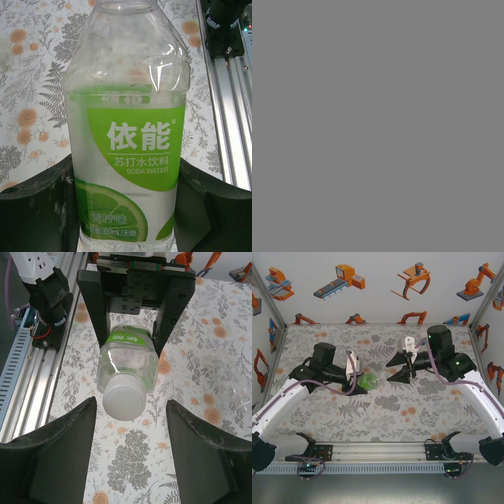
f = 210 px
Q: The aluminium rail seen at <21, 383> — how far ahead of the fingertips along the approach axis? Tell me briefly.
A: Approx. 22.0 cm.
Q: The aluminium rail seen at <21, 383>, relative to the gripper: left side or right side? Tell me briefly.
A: It's left for the aluminium rail seen at <21, 383>.
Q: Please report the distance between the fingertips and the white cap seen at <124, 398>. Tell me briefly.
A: Approximately 0.6 cm.
